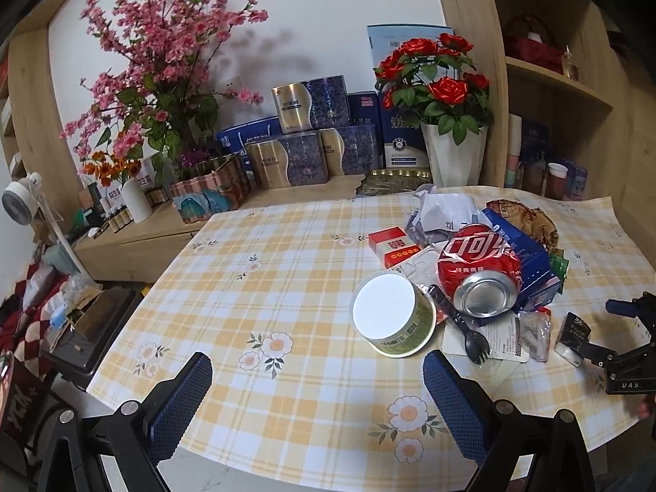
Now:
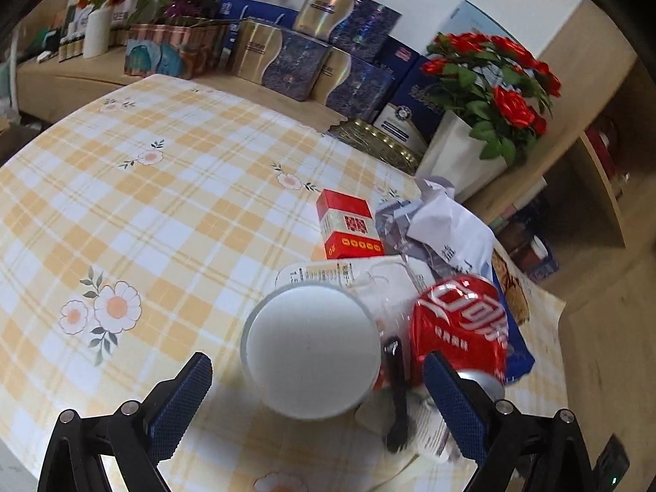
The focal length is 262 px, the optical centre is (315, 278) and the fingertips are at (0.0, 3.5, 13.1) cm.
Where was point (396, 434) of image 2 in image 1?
[471, 348]
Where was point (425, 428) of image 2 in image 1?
[497, 339]
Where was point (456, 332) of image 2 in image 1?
[472, 264]
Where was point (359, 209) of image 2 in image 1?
[395, 233]
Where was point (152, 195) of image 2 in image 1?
[268, 285]
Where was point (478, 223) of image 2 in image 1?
[454, 197]
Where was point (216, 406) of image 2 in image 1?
[352, 370]
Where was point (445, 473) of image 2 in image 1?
[538, 371]
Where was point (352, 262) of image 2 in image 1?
[401, 264]
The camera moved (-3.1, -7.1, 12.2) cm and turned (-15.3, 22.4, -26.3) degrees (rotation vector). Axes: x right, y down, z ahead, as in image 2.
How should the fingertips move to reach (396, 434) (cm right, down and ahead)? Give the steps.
Same point in image 1: (471, 348)
Lens distortion: large, but it has little effect on this depth
With the camera's turn undone = (471, 348) rotated by (15.3, -22.4, 26.3) degrees = (328, 305)
Disparity in y = 305 − 434 = -129 px
Pixels from centre = 305 − 278 = 27 px
Depth = (focal length × move down − pixels from centre × move ahead) ÷ disparity = (262 × (-7.1) − 27 × 12.2) ÷ (-129) = (-1860.2 − 329.4) ÷ (-129) = -2189.6 ÷ (-129) = 17.0 cm
Right of the camera ≈ 6.3 cm
Down from the camera ≈ 12.1 cm
From the fingertips = (right, down, depth) − fingertips = (6.3, 12.1, 17.0) − (0.0, 3.5, 13.1) = (6.3, 8.6, 3.9) cm
Would the fingertips close on that exact spot? no
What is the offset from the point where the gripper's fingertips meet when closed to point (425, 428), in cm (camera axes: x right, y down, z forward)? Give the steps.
Same point in image 1: (497, 339)
Lens distortion: large, but it has little effect on this depth
With the camera's turn undone = (497, 339) rotated by (15.3, -22.4, 26.3) degrees = (349, 305)
Disparity in y = 305 − 428 = -123 px
Pixels from centre = 305 − 278 = 27 px
Depth = (focal length × move down − pixels from centre × move ahead) ÷ disparity = (262 × (-7.1) − 27 × 12.2) ÷ (-123) = (-1860.2 − 329.4) ÷ (-123) = -2189.6 ÷ (-123) = 17.8 cm
Right of the camera ≈ 9.2 cm
Down from the camera ≈ 12.5 cm
From the fingertips = (right, down, depth) − fingertips = (9.2, 12.5, 17.8) − (0.0, 3.5, 13.1) = (9.2, 9.0, 4.7) cm
Would the fingertips close on that exact spot? no
